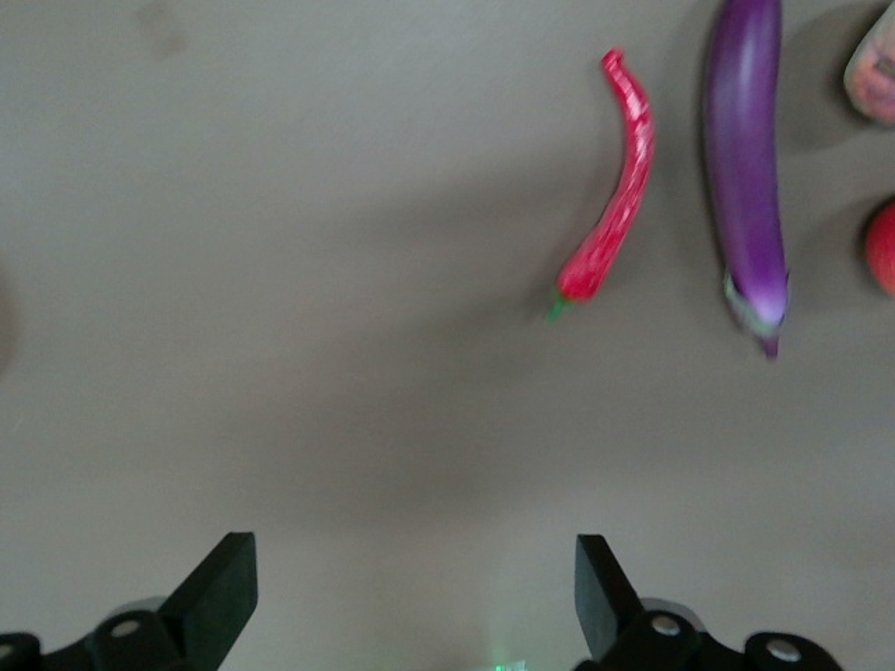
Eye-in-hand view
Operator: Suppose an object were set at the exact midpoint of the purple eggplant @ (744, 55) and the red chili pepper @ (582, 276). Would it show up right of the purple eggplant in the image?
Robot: No
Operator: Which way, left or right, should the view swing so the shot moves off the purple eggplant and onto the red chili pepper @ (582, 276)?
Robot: Left
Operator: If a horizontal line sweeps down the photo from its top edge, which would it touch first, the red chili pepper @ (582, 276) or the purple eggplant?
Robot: The purple eggplant
